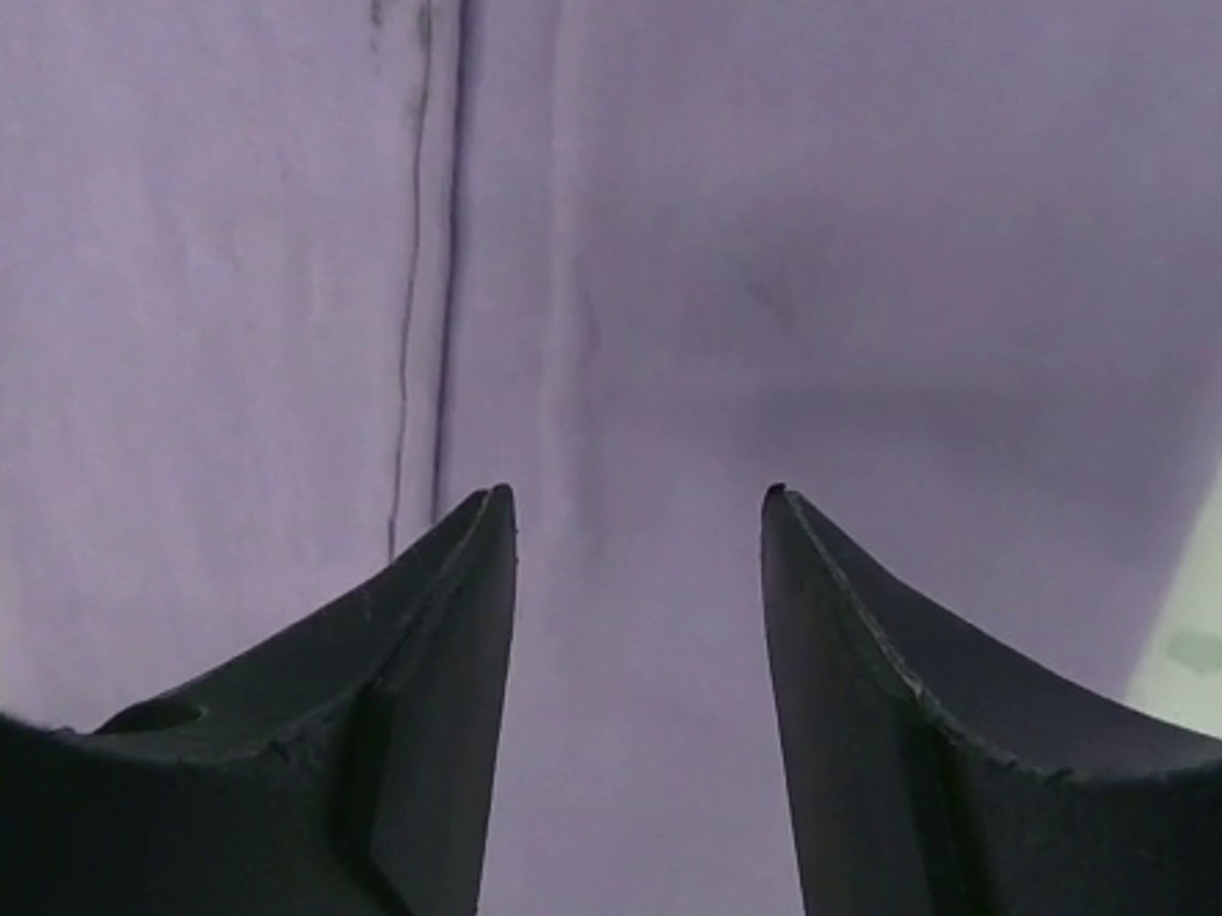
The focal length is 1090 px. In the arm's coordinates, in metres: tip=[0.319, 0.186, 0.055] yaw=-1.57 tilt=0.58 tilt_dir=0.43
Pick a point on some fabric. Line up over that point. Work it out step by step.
Fabric: at (914, 53)
Going straight down, the gripper lands at: (705, 404)
Gap right in the picture ≈ 0.031 m
Gap up in the picture ≈ 0.059 m
Picture right, in the arm's axes = (cos(yaw), sin(yaw)) = (cos(-1.57), sin(-1.57)) = (0.001, -1.000)
Picture up, in the arm's axes = (-sin(yaw), cos(yaw)) = (1.000, 0.001)
Move = gap right · picture right + gap up · picture up = 0.031 · (0.001, -1.000) + 0.059 · (1.000, 0.001) = (0.059, -0.031) m
Target = tip + move = (0.319, 0.186) + (0.059, -0.031) = (0.378, 0.155) m
Length of the move = √(0.059² + (-0.031)²) = 0.067 m
Lined up before the move (within 0.02 m)? 0.067 ≥ 0.02, so no
